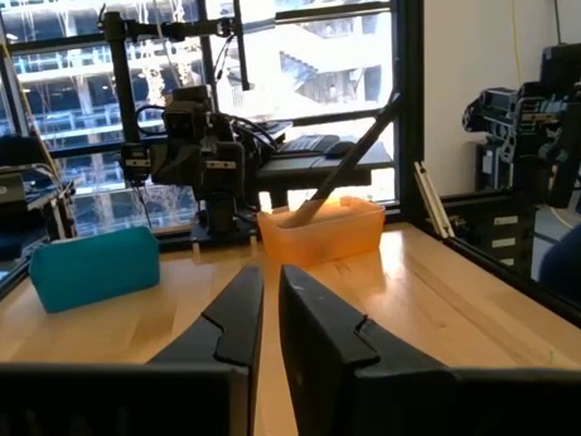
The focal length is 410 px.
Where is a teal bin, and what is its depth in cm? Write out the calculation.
Position in the image: (90, 270)
Edges: (33, 283), (157, 250)
Size in the image = sqrt((157 - 33)**2 + (283 - 250)**2) = 128 px
Actual size ~ 17.9 cm
Distance = focal length * actual size / size in the image = 410 * 17.9 / 128 = 57.3 cm
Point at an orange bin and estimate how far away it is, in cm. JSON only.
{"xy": [342, 232], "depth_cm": 64.6}
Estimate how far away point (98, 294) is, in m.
0.61
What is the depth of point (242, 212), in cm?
83.9
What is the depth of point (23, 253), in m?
2.37
